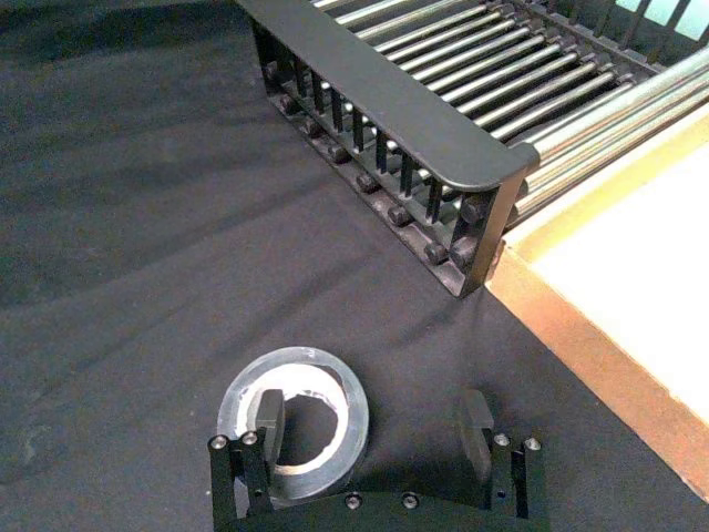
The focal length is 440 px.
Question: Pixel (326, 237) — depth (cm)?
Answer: ~25.4 cm.

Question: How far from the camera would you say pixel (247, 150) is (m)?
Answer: ~0.301 m.

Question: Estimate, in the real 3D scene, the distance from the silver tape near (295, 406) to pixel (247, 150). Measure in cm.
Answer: ~18.6 cm.

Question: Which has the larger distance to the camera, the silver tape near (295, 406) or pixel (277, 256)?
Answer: Pixel (277, 256).

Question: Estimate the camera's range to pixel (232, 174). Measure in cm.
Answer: ~28.8 cm.

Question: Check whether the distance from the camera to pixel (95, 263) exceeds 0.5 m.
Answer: Nope.

